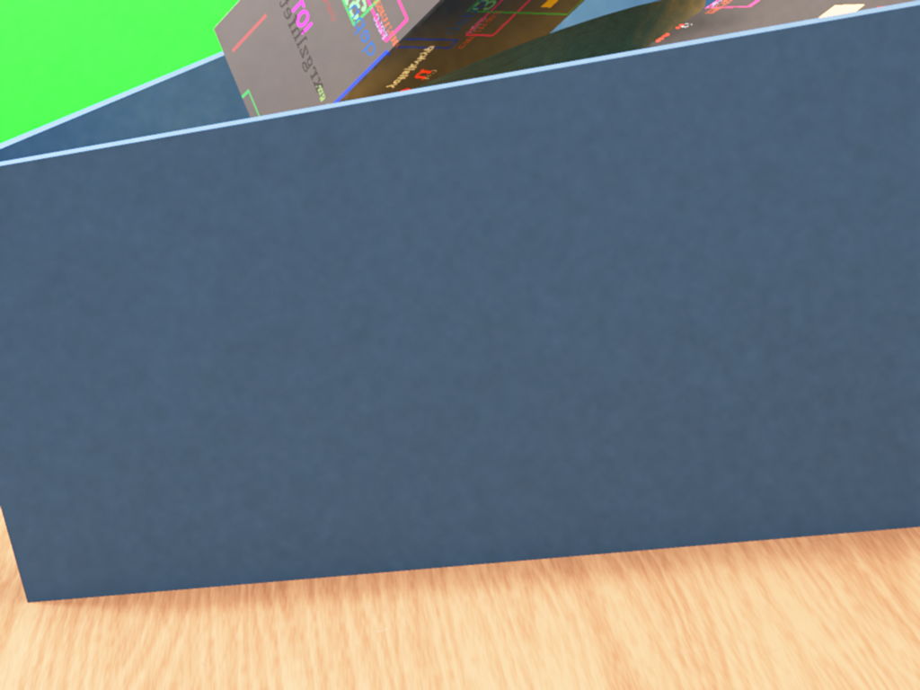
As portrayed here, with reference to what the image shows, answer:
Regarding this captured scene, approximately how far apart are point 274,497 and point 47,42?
0.79 metres

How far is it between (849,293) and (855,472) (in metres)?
0.06

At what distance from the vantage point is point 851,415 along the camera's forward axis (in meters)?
0.86

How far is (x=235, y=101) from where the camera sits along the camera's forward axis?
1.19 m

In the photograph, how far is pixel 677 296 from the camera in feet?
2.86

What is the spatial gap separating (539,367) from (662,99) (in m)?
0.11

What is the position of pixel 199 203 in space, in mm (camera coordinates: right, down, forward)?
(-93, -50, 936)

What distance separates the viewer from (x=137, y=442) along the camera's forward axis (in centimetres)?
97.7

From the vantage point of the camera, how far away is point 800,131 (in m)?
0.84

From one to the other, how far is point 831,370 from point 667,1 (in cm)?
21.3

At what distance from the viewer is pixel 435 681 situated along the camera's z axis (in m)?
0.83

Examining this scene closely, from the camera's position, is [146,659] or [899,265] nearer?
[899,265]

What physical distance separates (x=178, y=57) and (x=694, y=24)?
0.76m

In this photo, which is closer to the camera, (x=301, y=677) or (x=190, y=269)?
(x=301, y=677)

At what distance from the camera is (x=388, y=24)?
3.205 ft

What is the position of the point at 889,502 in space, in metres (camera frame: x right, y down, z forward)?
(0.142, 0.052, 0.865)

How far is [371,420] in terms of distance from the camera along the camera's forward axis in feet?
3.06

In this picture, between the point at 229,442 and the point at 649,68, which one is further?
the point at 229,442

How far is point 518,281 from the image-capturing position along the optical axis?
2.935 ft

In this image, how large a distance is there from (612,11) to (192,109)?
0.625ft

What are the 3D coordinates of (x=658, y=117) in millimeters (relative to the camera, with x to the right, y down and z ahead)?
(65, -74, 857)
